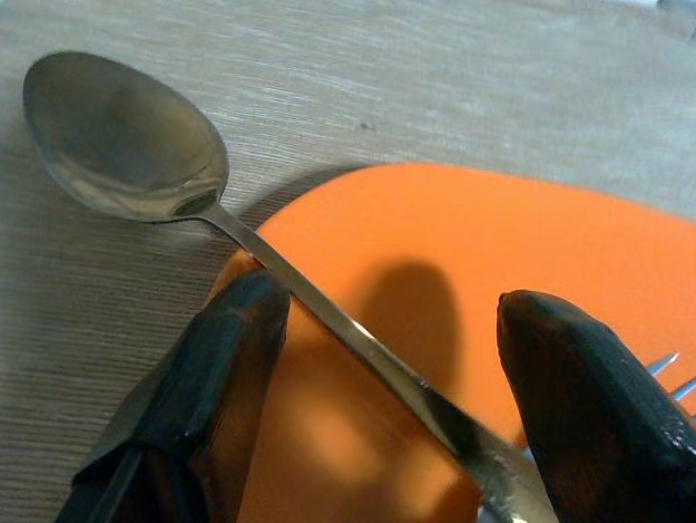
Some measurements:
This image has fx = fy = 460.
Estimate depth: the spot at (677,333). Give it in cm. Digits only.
12.5

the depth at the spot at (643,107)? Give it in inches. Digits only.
8.2

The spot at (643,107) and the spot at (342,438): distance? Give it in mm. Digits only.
210

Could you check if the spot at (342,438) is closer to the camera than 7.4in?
yes

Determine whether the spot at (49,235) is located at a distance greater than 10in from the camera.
no

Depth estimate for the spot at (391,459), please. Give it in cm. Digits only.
9.2

